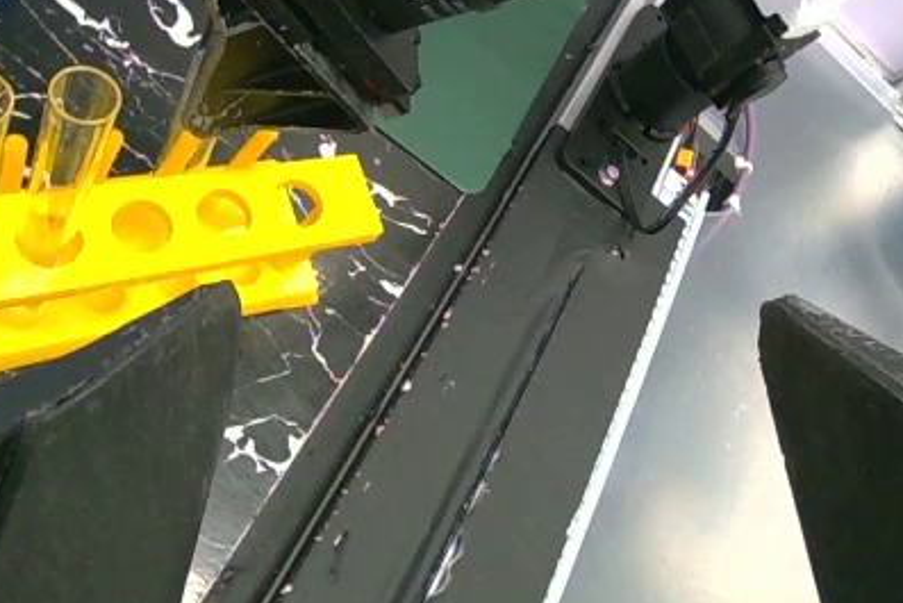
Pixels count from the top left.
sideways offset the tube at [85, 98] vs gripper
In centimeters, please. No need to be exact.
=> left: 12
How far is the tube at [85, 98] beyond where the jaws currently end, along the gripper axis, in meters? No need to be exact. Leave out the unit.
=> 0.09
